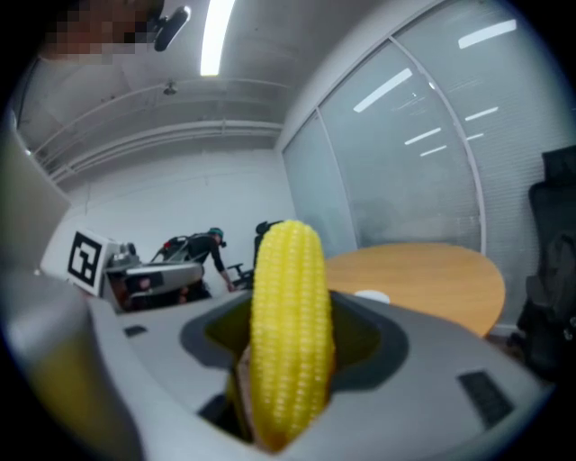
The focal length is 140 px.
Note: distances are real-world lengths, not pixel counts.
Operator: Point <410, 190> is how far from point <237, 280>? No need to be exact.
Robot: 204 cm
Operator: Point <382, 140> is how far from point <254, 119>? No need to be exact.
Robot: 234 cm
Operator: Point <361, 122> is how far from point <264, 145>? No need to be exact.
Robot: 191 cm
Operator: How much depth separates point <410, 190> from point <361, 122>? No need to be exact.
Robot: 16 cm
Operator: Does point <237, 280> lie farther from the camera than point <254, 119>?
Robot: no
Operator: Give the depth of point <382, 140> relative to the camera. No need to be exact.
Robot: 82 cm
